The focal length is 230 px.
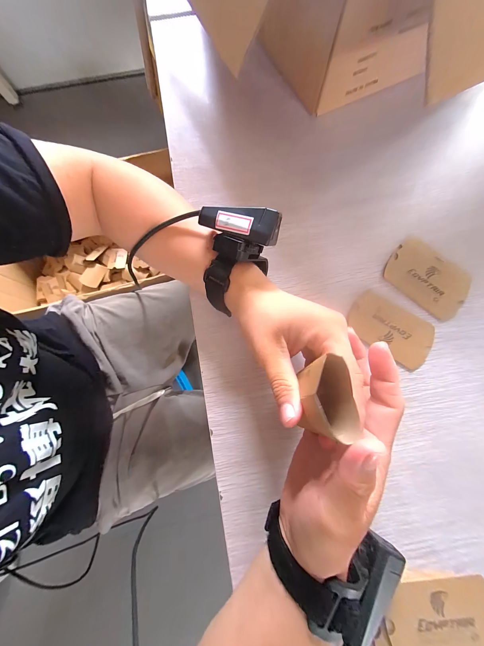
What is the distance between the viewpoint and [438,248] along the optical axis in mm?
291

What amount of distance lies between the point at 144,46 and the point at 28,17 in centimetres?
96.6

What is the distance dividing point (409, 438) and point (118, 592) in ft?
1.93

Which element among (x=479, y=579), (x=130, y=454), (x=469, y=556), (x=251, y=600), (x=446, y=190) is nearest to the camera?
(x=251, y=600)

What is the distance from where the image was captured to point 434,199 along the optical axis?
0.31 metres

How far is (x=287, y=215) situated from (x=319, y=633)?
1.222 feet

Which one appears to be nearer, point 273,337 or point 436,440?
point 273,337

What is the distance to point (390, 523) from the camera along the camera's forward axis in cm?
23.2

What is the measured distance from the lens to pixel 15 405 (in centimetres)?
27.4

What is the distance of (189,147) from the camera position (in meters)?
0.34

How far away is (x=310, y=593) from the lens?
5.98 inches

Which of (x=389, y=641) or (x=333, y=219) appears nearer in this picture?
(x=389, y=641)

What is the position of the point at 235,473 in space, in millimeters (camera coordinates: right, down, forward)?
(-7, 160, 247)

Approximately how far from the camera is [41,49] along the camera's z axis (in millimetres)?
1156

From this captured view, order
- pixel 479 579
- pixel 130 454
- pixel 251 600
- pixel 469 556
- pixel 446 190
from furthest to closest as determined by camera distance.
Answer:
pixel 130 454 → pixel 446 190 → pixel 469 556 → pixel 479 579 → pixel 251 600

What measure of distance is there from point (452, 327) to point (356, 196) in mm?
202

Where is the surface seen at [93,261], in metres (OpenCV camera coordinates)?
(-0.489, -0.203, 0.766)

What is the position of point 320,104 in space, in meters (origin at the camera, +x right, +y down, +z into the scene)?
(0.111, -0.309, 0.329)

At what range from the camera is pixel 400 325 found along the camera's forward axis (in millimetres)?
272

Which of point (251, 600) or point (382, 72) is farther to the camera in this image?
point (382, 72)

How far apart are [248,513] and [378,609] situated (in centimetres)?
11.6

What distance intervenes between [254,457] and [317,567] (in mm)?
107

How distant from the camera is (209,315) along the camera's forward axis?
28.2 cm
